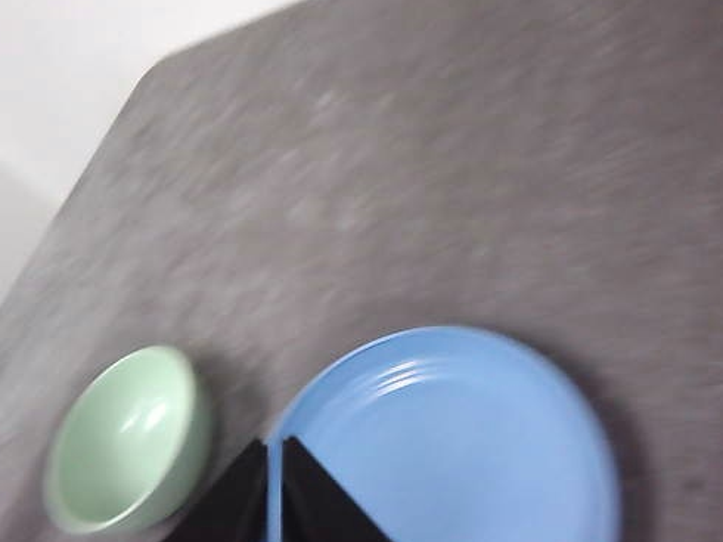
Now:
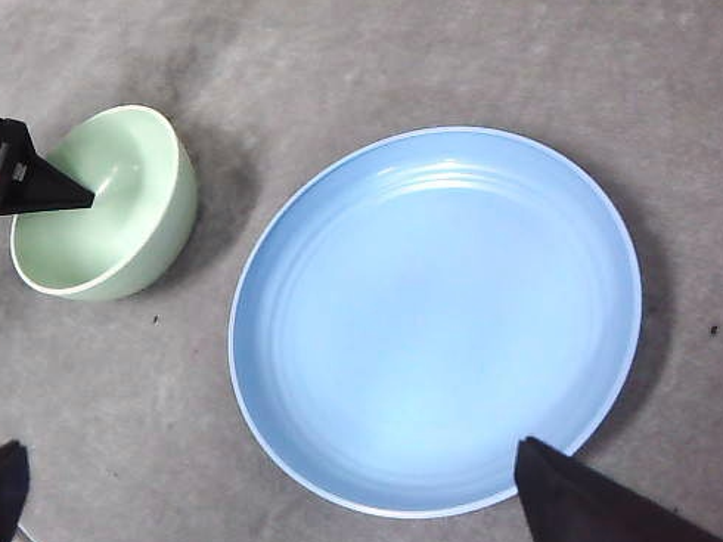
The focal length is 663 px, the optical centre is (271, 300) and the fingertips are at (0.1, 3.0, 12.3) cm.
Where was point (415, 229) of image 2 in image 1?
[401, 423]
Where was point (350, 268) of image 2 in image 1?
[350, 466]
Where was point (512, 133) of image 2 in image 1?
[471, 327]
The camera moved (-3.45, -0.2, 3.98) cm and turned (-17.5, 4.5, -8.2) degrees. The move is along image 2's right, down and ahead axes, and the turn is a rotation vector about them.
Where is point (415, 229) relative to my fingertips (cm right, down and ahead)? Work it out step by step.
Same point in image 1: (401, 423)
Lens distortion: small
With the camera's turn undone = (401, 423) rotated by (17.5, -4.5, 8.2) degrees = (342, 232)
Disparity in x = 342 − 415 = -73 px
Pixels from centre = 342 − 271 = 71 px
Depth = (focal length × move right − pixels from centre × move ahead) ÷ disparity = (663 × (-3.45) − 71 × 3.98) ÷ (-73) = (-2287.35 − 282.58) ÷ (-73) = -2569.93 ÷ (-73) = 35.2 cm
Right of the camera = (x − centre x) × depth ÷ focal length = (415 − 271) × 35.2 ÷ 663 = 7.6 cm
Down from the camera = (y − centre y) × depth ÷ focal length = (229 − 300) × 35.2 ÷ 663 = -3.8 cm
Offset = (right, down, depth) − fingertips = (7.6, -3.8, 35.2) − (0.1, 3.0, 12.3) = (7.5, -6.8, 22.9) cm
Between the fingers? no
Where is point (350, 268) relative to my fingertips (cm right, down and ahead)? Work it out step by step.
Same point in image 1: (350, 466)
Lens distortion: small
With the camera's turn undone = (350, 466) rotated by (17.5, -4.5, 8.2) degrees = (286, 266)
Disparity in x = 286 − 350 = -64 px
Pixels from centre = 286 − 271 = 15 px
Depth = (focal length × move right − pixels from centre × move ahead) ÷ disparity = (663 × (-3.45) − 15 × 3.98) ÷ (-64) = (-2287.35 − 59.7) ÷ (-64) = -2347.05 ÷ (-64) = 36.7 cm
Right of the camera = (x − centre x) × depth ÷ focal length = (350 − 271) × 36.7 ÷ 663 = 4.4 cm
Down from the camera = (y − centre y) × depth ÷ focal length = (268 − 300) × 36.7 ÷ 663 = -1.8 cm
Offset = (right, down, depth) − fingertips = (4.4, -1.8, 36.7) − (0.1, 3.0, 12.3) = (4.3, -4.8, 24.4) cm
Between the fingers? no
